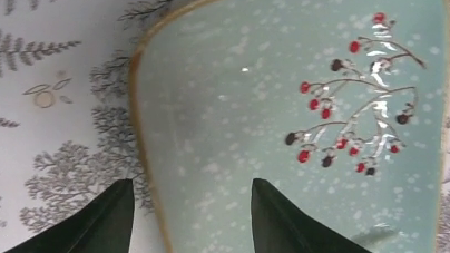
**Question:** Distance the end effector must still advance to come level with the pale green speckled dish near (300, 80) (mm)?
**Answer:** 51 mm.

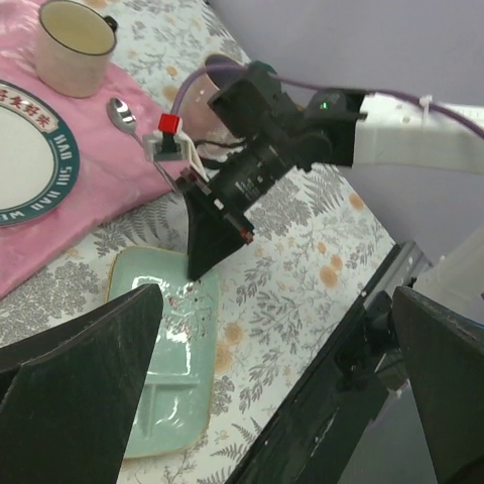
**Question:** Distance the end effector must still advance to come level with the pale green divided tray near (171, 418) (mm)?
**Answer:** 47 mm.

